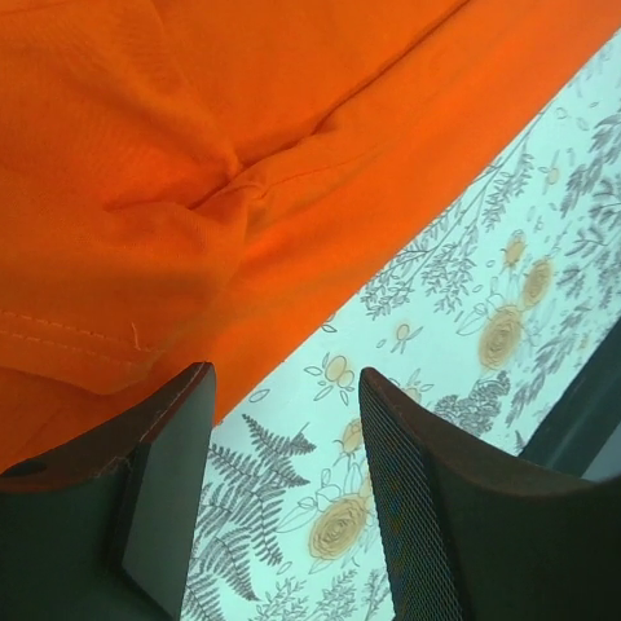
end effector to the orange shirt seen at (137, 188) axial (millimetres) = 48
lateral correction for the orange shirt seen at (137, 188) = left
